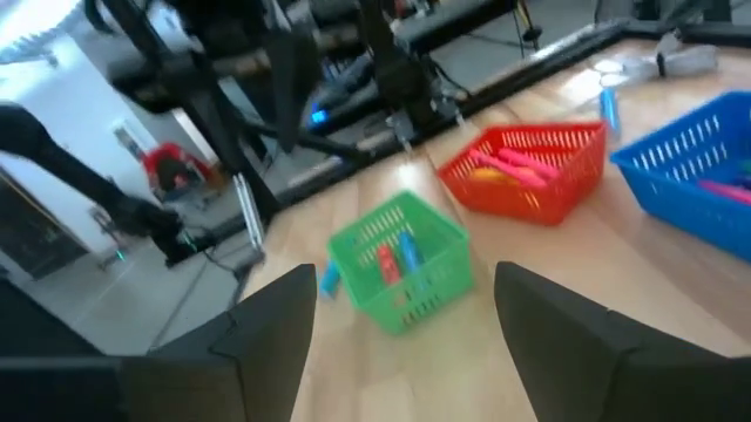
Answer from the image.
Can you estimate how wide the red basket seen at (561, 144) actually is? Measure in cm. 16.0 cm
closer to camera: the blue marker seen at (330, 279) or the green basket seen at (400, 304)? the green basket
I want to know how far the blue marker seen at (330, 279) is from the blue basket seen at (695, 151). Measure in cm. 37.5 cm
